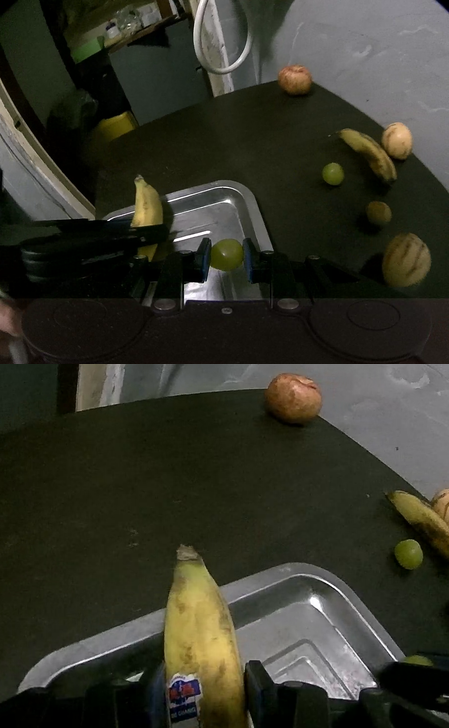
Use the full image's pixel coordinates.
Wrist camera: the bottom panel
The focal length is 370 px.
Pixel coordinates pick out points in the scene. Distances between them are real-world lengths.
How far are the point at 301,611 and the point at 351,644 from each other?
3.9 centimetres

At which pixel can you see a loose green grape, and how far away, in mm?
(408, 554), 280 mm

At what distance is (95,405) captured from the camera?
639mm

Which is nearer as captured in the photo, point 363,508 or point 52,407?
point 363,508

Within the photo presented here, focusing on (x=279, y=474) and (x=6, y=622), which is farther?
(x=279, y=474)

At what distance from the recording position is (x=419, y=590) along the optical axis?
27.9 cm

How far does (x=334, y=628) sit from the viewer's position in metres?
0.22

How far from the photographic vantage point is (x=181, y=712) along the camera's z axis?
4.84 inches

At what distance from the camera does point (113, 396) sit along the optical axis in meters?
0.63

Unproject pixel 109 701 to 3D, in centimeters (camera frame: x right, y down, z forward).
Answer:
(-3.0, 4.0, 8.6)

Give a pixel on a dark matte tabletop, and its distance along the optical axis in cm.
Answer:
(83, 495), 23.8 cm

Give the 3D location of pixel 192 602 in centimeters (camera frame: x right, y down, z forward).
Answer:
(-1.3, 2.3, 14.8)

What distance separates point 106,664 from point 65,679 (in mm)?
20

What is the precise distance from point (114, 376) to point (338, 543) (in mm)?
529

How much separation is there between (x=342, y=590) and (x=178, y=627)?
0.13 meters

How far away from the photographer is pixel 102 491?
246 mm

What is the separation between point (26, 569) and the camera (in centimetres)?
18.5

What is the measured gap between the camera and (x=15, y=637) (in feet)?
0.51

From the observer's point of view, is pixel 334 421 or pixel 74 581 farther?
pixel 334 421

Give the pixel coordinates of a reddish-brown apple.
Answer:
[293, 399]

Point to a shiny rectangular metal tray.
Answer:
(307, 594)

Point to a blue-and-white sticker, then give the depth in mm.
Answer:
(186, 714), 123 mm
